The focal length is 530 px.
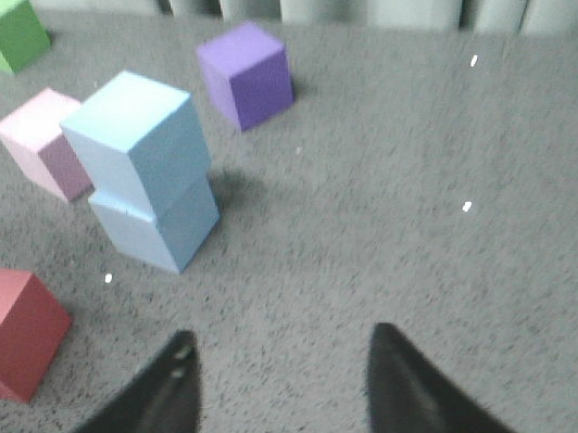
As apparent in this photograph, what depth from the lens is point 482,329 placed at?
1.117 feet

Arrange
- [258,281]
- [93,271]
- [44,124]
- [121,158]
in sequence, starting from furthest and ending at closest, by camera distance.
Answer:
[44,124], [93,271], [258,281], [121,158]

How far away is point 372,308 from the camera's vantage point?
35.9 cm

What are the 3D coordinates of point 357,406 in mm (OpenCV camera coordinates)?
(41, 113, 318)

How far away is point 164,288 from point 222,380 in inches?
3.47

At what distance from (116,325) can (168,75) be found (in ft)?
0.983

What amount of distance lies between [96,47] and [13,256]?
302mm

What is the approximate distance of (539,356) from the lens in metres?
0.325

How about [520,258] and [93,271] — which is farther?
[93,271]

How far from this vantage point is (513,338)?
33.4cm

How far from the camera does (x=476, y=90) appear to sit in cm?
49.3

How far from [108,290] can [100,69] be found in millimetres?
302

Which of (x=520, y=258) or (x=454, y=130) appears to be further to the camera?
(x=454, y=130)

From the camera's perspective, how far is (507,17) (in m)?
0.535

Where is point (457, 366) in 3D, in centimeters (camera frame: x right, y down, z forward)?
(10.2, 9.1, 32.7)

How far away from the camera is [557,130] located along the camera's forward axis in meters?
0.447

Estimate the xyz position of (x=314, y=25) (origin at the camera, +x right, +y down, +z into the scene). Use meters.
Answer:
(0.028, -0.212, 0.598)

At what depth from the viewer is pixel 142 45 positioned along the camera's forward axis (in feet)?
2.021

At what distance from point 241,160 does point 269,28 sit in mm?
211

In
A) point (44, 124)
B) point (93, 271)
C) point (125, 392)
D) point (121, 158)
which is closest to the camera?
point (125, 392)

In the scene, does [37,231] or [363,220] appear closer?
[363,220]

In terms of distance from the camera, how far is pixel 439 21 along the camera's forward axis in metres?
0.560

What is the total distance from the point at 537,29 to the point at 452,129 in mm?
168
